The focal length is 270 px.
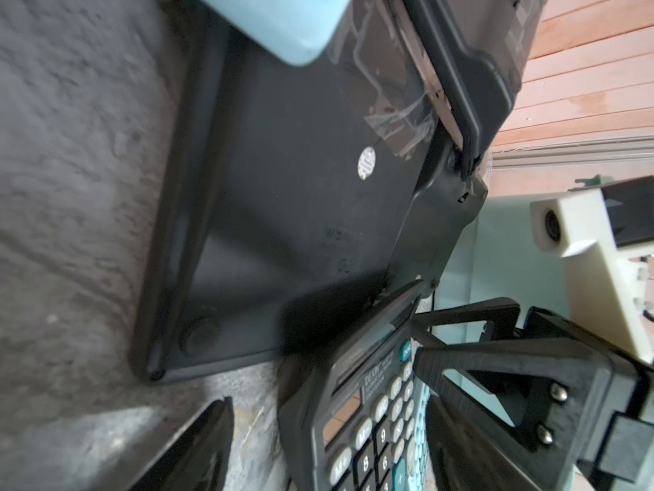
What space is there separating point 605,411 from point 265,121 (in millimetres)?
164

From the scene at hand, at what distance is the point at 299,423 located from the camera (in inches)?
4.24

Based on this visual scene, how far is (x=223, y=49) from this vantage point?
6.3cm

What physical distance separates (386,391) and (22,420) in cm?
14.7

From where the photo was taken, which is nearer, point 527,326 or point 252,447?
point 252,447

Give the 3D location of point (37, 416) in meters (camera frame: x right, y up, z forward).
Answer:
(-0.066, -0.037, 0.063)

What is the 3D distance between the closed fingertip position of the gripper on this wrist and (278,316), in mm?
34

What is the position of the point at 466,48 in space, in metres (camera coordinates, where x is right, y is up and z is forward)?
(0.061, 0.081, 0.122)

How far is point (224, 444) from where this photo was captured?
0.083 meters

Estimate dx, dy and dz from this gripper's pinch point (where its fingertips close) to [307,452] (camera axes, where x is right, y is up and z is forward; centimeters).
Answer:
(-0.9, -2.3, 1.1)

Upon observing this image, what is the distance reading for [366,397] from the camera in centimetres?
13.7

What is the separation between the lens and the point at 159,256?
0.068 meters

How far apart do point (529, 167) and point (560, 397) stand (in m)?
0.756

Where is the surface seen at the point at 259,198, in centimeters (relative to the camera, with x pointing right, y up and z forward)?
(-1.9, 1.2, 7.8)

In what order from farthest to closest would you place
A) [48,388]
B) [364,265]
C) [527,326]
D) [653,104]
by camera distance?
[653,104] > [527,326] > [364,265] > [48,388]

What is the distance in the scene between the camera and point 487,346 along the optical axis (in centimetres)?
13.6

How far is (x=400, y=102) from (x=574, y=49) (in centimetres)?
56.5

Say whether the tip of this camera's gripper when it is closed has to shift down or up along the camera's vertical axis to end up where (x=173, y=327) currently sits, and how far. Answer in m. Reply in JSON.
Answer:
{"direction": "up", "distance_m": 0.033}

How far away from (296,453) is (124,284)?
8.9cm

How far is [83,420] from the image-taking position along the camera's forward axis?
0.069 meters

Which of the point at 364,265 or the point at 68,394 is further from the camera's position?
the point at 364,265

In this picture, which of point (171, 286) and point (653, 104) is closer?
point (171, 286)

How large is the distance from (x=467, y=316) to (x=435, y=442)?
4.49 inches

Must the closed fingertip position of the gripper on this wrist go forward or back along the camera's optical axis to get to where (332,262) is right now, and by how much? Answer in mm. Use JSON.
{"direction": "forward", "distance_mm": 20}

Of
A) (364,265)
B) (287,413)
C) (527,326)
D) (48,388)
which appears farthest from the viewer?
(527,326)

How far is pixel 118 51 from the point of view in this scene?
2.74 inches

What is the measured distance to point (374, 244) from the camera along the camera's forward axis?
13.7 centimetres
